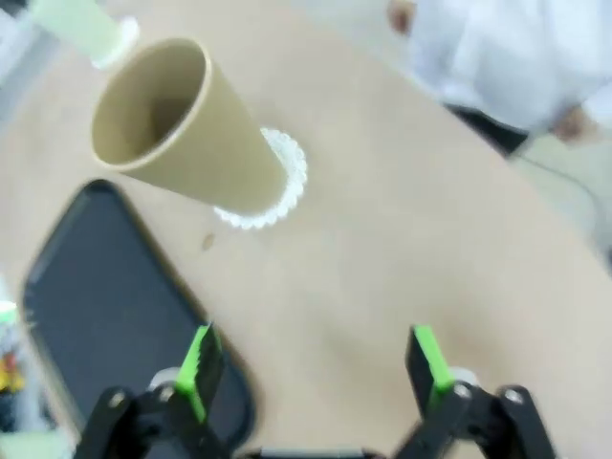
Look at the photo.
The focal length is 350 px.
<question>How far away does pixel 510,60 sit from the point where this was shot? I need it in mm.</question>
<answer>It's about 355 millimeters away.</answer>
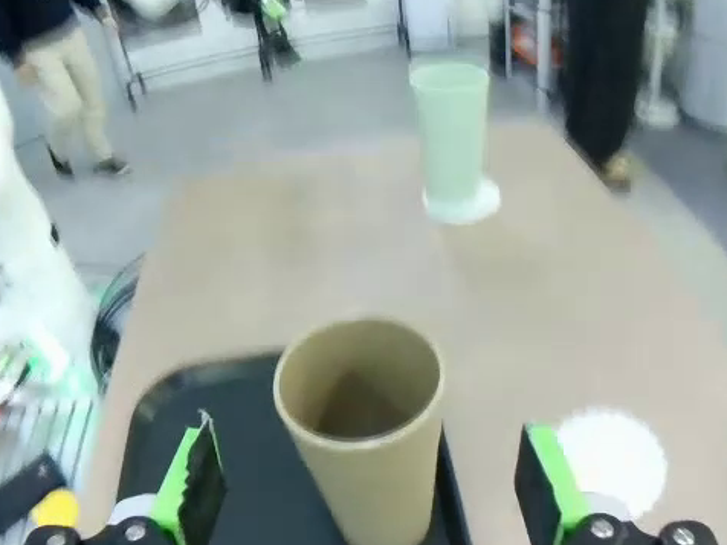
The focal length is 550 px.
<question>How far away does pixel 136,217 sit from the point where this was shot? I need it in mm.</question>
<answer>It's about 2465 millimeters away.</answer>
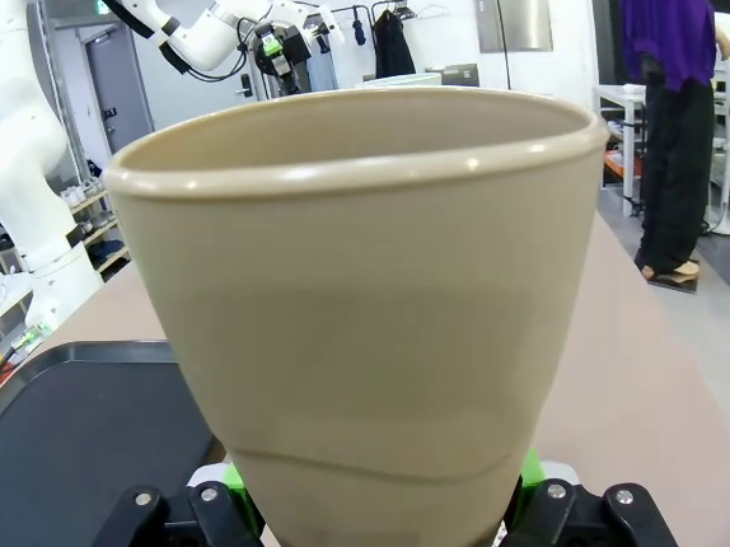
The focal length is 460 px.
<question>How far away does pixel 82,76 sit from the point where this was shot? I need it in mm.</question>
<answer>It's about 3516 millimeters away.</answer>
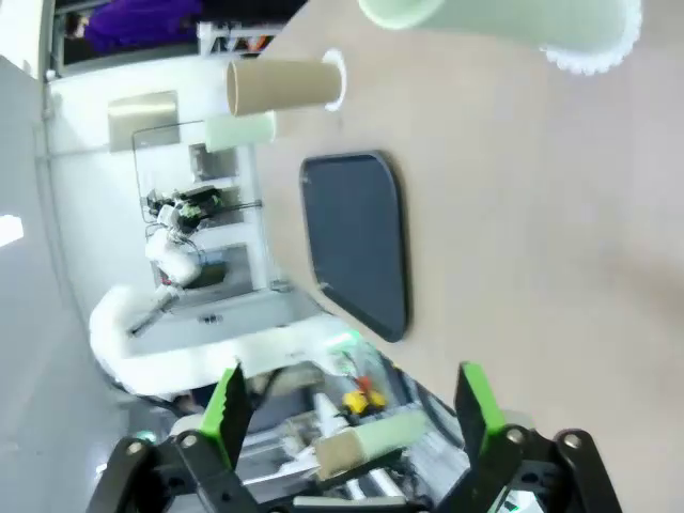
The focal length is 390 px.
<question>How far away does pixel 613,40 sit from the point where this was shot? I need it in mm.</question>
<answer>It's about 176 millimeters away.</answer>
